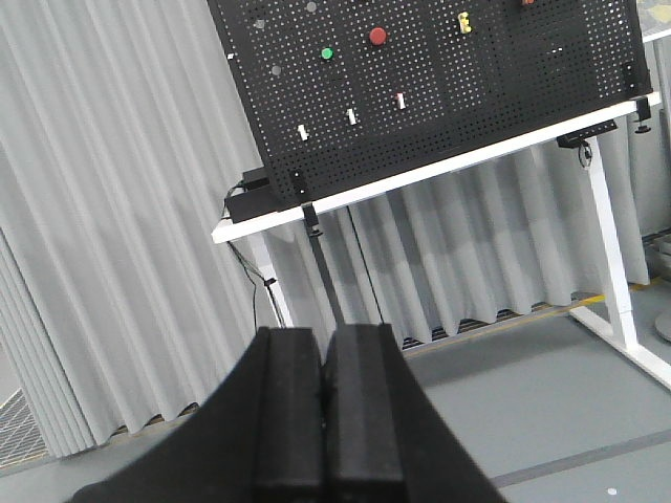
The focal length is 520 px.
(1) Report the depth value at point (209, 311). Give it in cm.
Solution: 202.4 centimetres.
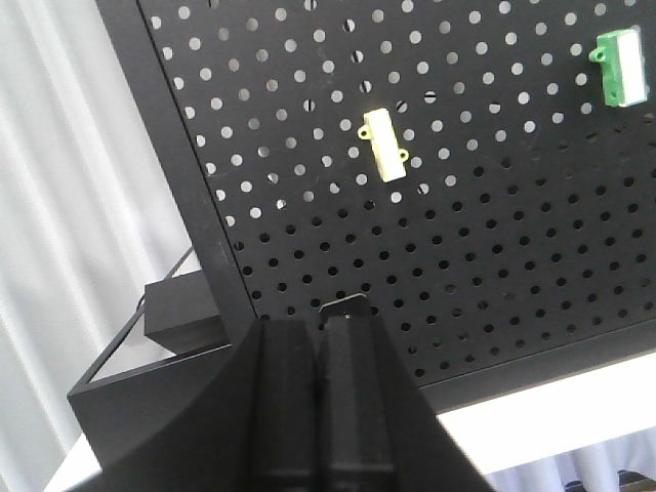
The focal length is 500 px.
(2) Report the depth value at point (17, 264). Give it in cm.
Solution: 100.2 centimetres.
